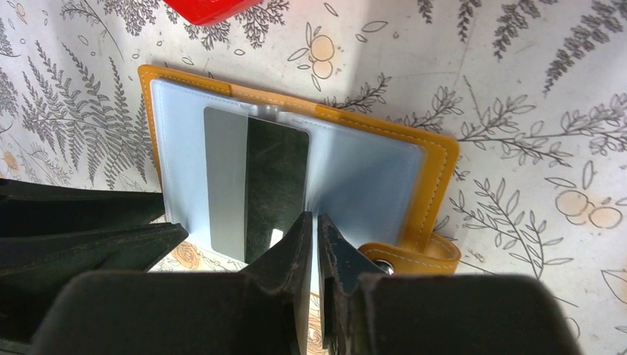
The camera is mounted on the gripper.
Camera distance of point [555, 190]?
Roughly 10.9 centimeters from the viewpoint.

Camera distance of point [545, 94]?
Roughly 10.0 centimeters from the viewpoint.

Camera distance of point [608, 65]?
Roughly 9.1 centimeters from the viewpoint.

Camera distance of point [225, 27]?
Roughly 14.1 centimeters from the viewpoint.

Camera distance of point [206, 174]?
Roughly 16.8 centimeters from the viewpoint.

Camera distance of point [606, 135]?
Roughly 9.7 centimeters from the viewpoint.

